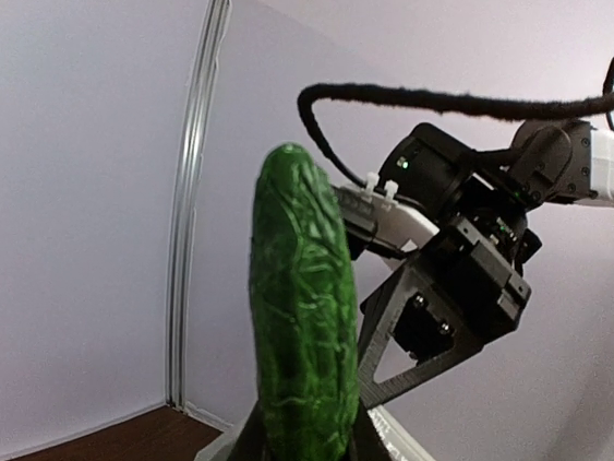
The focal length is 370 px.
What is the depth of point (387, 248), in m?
0.223
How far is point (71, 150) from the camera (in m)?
0.486
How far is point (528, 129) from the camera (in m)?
0.248
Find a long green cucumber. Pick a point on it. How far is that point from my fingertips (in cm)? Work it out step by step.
Where the fingertips would meet: at (309, 411), depth ≈ 9.3 cm
Long green cucumber: at (302, 330), depth ≈ 6.5 cm
Ahead = object depth − fingertip depth = 6.5 − 9.3 = -2.8 cm
Right of the fingertips ≈ -0.2 cm
Down from the fingertips ≈ -3.3 cm
Straight-line distance = √(ahead² + right² + down²) = √((-2.8)² + (-0.2)² + (-3.3)²) = 4.3 cm
